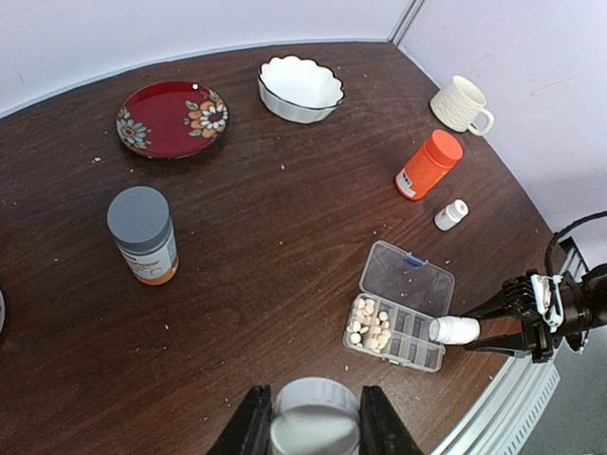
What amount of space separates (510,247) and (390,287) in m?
0.30

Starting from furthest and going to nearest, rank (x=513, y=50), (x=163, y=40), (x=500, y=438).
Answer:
1. (x=513, y=50)
2. (x=163, y=40)
3. (x=500, y=438)

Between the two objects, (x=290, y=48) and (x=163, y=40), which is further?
(x=290, y=48)

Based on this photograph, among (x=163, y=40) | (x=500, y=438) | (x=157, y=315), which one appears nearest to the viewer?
(x=157, y=315)

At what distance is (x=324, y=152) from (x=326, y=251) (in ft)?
0.53

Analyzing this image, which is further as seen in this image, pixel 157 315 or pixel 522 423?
pixel 522 423

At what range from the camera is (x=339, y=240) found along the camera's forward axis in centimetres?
40.0

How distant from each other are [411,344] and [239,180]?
0.29m

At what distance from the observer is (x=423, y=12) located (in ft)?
2.23

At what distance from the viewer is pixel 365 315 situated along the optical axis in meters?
0.36

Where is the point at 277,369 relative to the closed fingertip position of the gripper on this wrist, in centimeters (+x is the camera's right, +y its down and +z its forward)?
(-3.7, 8.2, 21.4)

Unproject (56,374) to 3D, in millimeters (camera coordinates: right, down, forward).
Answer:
(-256, 138, 228)

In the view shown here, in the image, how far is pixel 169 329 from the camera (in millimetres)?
290

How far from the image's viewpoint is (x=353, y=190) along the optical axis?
1.458ft

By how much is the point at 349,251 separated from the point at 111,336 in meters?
0.29

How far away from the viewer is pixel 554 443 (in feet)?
1.16

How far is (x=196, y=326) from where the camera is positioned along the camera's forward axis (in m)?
0.30

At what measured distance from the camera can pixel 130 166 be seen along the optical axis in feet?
1.16

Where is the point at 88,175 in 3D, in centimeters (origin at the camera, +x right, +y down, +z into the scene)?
(-28.1, -7.7, 32.9)

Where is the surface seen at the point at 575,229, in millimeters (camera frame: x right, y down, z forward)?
(639, -17, 597)

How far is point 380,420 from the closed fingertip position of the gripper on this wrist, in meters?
0.03

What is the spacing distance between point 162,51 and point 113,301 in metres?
0.43

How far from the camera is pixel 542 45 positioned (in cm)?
48.8

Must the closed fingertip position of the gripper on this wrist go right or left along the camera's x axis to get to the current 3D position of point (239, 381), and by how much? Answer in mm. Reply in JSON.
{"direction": "left", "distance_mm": 74}

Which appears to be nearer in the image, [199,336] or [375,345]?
[199,336]

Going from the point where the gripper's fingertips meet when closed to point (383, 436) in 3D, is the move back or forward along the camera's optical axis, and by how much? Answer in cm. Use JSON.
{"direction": "back", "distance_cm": 2.8}

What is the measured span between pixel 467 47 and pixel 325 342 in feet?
2.49
